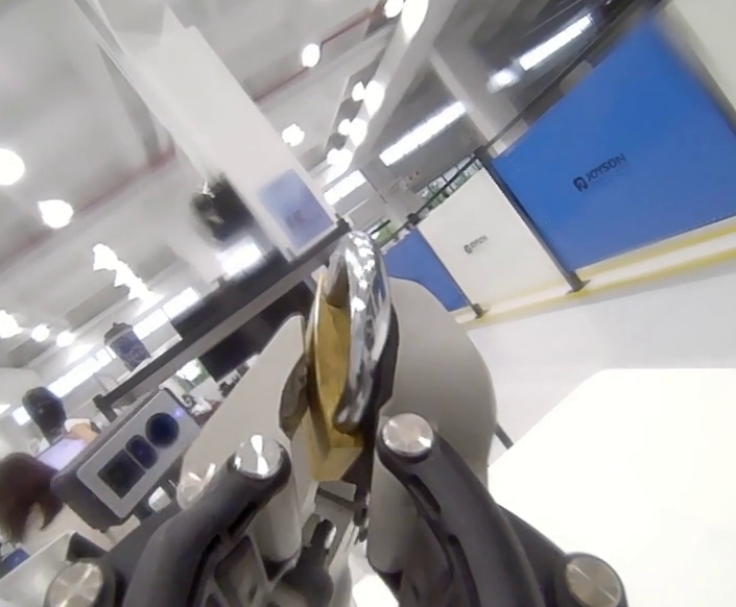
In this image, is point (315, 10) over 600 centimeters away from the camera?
no
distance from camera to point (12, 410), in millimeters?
5189 millimeters.
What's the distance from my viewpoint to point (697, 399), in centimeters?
Roughly 51.8 centimeters from the viewpoint.
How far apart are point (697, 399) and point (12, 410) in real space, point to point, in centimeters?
About 637.6 centimeters.
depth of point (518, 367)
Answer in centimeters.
Point (518, 367) sits about 295.2 centimeters away.
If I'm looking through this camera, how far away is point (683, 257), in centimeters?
Depth: 249.5 centimeters.
